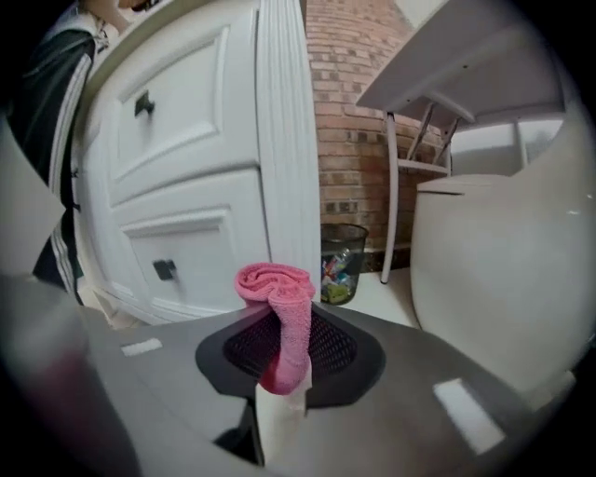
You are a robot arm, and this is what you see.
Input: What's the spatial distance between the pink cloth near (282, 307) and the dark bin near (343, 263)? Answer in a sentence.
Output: Going straight from the pink cloth near (282, 307) to the dark bin near (343, 263) covers 16.4 inches.
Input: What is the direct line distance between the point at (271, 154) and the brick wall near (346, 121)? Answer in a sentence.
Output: distance from the point at (271, 154) to the brick wall near (346, 121) is roughly 24.4 inches
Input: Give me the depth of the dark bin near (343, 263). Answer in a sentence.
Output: In this image, the depth of the dark bin near (343, 263) is roughly 18.3 inches.
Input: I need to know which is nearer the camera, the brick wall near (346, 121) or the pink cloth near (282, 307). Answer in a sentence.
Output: Measured from the camera, the closer of the brick wall near (346, 121) and the pink cloth near (282, 307) is the pink cloth.
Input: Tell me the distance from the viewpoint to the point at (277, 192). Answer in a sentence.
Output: Judging by eye, the point at (277, 192) is 4.9 inches from the camera.
